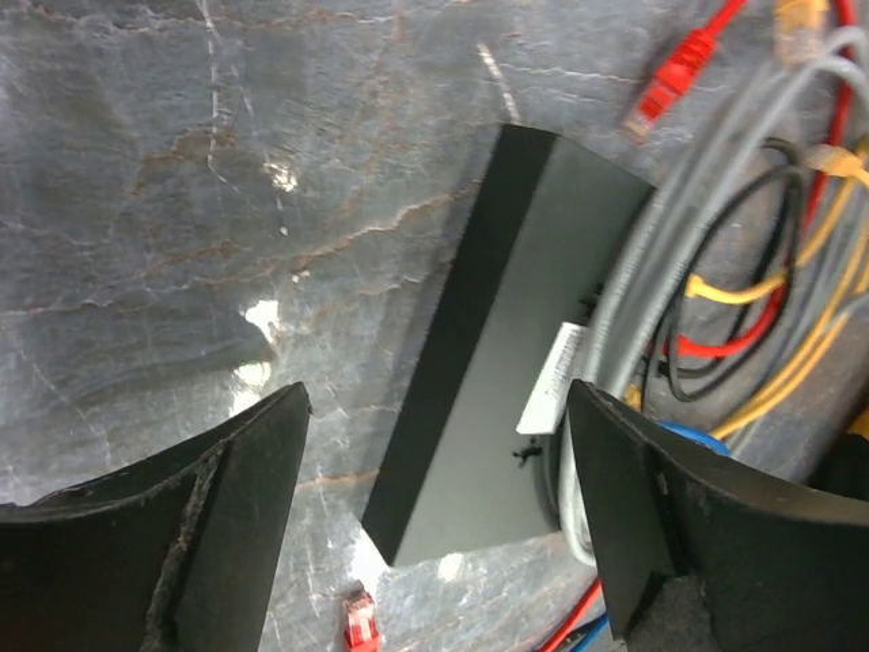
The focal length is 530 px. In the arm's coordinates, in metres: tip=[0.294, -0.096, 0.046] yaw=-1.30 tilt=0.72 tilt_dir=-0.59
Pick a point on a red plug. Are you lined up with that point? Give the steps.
Red plug: at (674, 78)
Where the gripper would land if lowered straight down: (372, 342)
Error right in the picture ≈ 0.120 m
Error up in the picture ≈ 0.081 m
Picture right, in the arm's axes = (cos(yaw), sin(yaw)) = (cos(-1.30), sin(-1.30)) = (0.267, -0.964)
Picture up, in the arm's axes = (-sin(yaw), cos(yaw)) = (0.964, 0.267)
Move = error right × picture right + error up × picture up = 0.120 × (0.267, -0.964) + 0.081 × (0.964, 0.267) = (0.110, -0.094) m
Goal = tip + move = (0.294, -0.096) + (0.110, -0.094) = (0.404, -0.190) m
Distance to move = √(0.110² + (-0.094)²) = 0.145 m
Lined up (within 0.02 m)? 0.145 ≥ 0.02, so no
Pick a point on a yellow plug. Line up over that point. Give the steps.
Yellow plug: at (794, 41)
Where the gripper would land if lowered straight down: (372, 342)
Error right in the picture ≈ 0.150 m
Error up in the picture ≈ 0.092 m
Picture right, in the arm's axes = (cos(yaw), sin(yaw)) = (cos(-1.30), sin(-1.30)) = (0.267, -0.964)
Picture up, in the arm's axes = (-sin(yaw), cos(yaw)) = (0.964, 0.267)
Move = error right × picture right + error up × picture up = 0.150 × (0.267, -0.964) + 0.092 × (0.964, 0.267) = (0.129, -0.120) m
Goal = tip + move = (0.294, -0.096) + (0.129, -0.120) = (0.423, -0.216) m
Distance to move = √(0.129² + (-0.120)²) = 0.176 m
Already lined up (within 0.02 m)? 0.176 ≥ 0.02, so no
